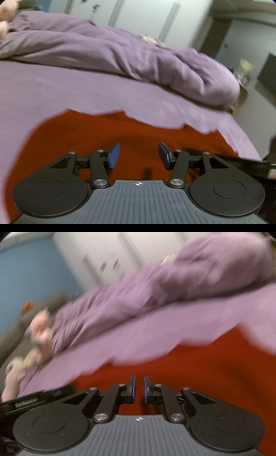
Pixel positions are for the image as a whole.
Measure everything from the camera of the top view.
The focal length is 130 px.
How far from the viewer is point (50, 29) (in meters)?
0.447

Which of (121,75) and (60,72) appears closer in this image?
(60,72)

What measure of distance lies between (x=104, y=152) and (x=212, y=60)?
25.24 inches

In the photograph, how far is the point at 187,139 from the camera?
280 mm

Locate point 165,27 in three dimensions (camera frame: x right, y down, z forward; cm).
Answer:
(39.9, -130.9, 161.3)

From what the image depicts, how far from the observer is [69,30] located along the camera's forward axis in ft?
1.548

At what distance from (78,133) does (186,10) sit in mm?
2191

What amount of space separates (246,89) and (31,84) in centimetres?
247.3

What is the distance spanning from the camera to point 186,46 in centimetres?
178.1

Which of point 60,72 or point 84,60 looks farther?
point 84,60

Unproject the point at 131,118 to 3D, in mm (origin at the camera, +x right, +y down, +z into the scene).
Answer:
(-16, 9, 270)

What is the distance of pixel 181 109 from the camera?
41.6 centimetres

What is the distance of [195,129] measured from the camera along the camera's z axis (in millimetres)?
320

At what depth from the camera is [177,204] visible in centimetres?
4.5

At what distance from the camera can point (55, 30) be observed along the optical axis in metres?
0.454

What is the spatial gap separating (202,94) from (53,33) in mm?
653

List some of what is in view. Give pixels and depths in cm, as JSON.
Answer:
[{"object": "rust-red sweater", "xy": [78, 138], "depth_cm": 18.6}, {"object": "purple bed", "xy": [51, 90], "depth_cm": 27.6}, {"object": "rumpled duvet", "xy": [121, 51], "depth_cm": 44.6}]

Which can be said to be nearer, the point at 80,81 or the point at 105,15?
the point at 80,81
